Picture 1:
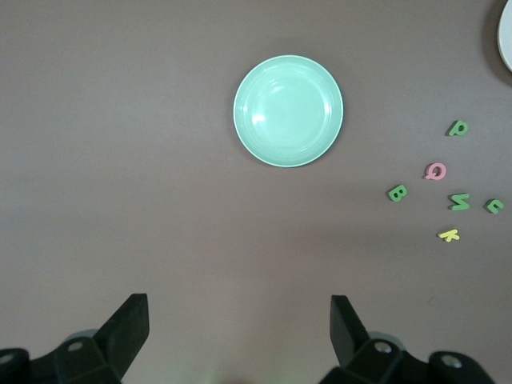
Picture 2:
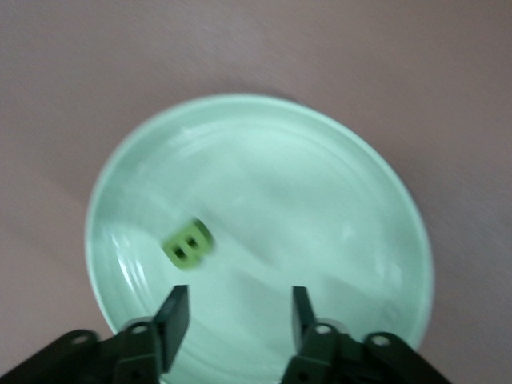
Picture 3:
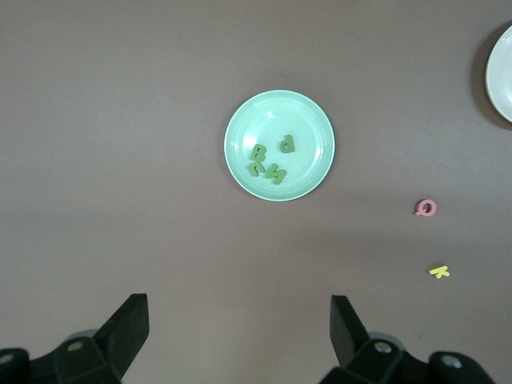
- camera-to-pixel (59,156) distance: 60.6 centimeters
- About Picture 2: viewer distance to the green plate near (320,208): 18.0 centimeters
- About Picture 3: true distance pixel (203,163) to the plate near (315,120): 22.4 centimeters
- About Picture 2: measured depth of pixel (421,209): 17.3 centimeters
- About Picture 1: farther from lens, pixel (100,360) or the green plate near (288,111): The green plate near (288,111)
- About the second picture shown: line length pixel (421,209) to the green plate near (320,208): 5.6 centimeters
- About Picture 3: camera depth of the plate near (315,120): 56.4 centimeters
